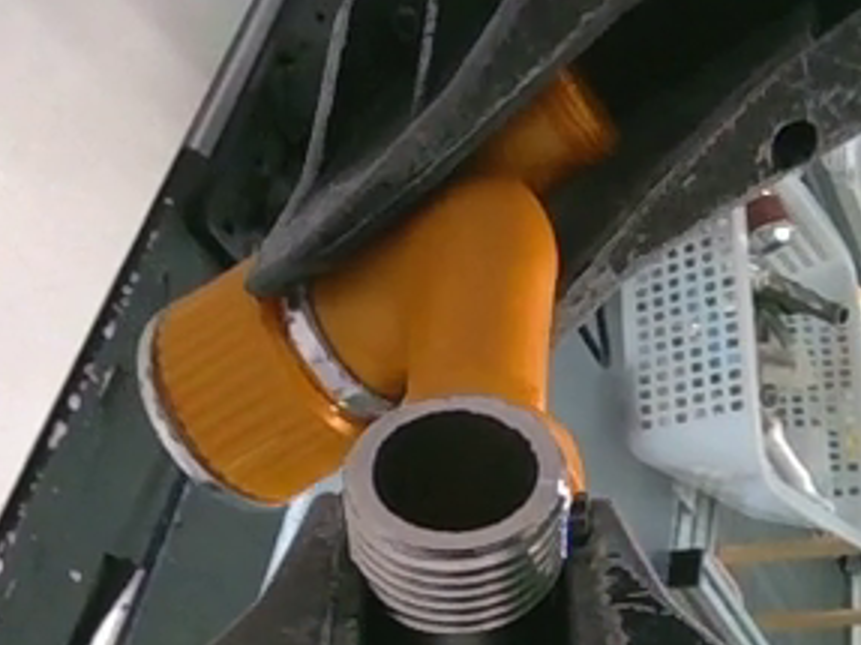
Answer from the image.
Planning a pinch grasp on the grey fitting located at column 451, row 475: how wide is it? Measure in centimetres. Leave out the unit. 2.0
